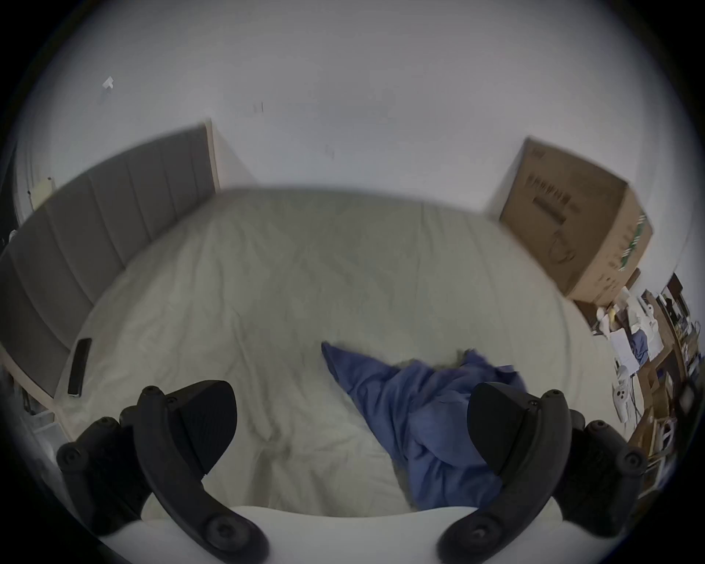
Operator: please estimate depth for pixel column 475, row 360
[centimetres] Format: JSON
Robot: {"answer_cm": 29.1}
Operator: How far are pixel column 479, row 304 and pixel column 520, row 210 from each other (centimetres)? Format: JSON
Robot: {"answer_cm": 74.5}
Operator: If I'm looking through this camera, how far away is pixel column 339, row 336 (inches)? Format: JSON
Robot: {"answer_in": 12.9}
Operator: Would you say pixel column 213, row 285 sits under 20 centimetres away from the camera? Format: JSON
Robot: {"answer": false}
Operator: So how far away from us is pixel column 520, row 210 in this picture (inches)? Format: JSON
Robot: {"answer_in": 29.9}
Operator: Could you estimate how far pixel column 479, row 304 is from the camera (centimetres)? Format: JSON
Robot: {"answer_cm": 41.2}
